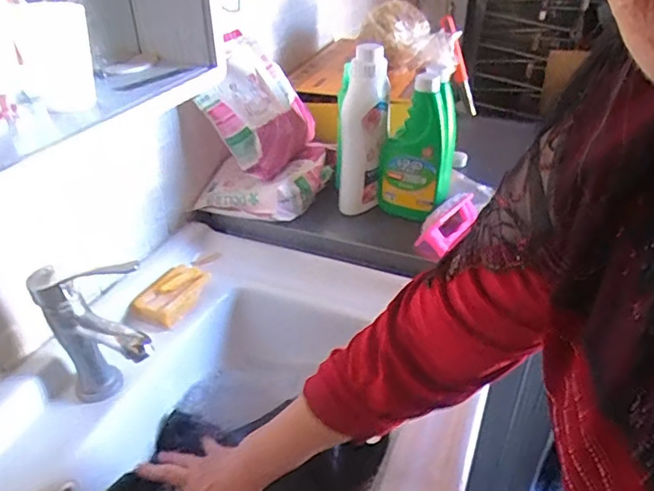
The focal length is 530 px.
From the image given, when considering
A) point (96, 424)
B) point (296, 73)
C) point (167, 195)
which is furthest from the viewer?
point (296, 73)

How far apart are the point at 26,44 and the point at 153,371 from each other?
400 mm

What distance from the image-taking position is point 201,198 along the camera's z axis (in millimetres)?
839

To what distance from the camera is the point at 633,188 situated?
9.42 inches

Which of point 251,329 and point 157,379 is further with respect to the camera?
point 251,329

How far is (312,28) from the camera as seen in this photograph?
120.5 cm

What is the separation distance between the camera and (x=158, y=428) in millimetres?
655

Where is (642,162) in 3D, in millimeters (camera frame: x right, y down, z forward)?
(140, -37, 236)

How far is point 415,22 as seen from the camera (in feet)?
3.390

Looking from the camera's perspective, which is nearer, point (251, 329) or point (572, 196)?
point (572, 196)

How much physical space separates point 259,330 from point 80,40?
42.9 cm

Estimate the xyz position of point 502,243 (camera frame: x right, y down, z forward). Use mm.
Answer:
(108, -1, 327)

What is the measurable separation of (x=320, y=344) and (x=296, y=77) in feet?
1.874

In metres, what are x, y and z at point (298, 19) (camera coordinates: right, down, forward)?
(-0.062, -0.487, 1.143)

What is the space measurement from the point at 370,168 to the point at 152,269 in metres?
0.357

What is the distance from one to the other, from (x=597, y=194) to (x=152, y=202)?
0.637 metres

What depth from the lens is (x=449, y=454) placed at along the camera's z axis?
523mm

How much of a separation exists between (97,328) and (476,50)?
2.362 m

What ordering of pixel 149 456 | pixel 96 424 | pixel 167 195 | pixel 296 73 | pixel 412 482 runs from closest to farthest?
pixel 412 482, pixel 96 424, pixel 149 456, pixel 167 195, pixel 296 73

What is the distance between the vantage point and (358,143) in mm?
789

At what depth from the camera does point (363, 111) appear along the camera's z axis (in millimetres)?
764

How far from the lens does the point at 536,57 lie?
2.429m

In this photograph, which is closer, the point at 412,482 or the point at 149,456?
the point at 412,482
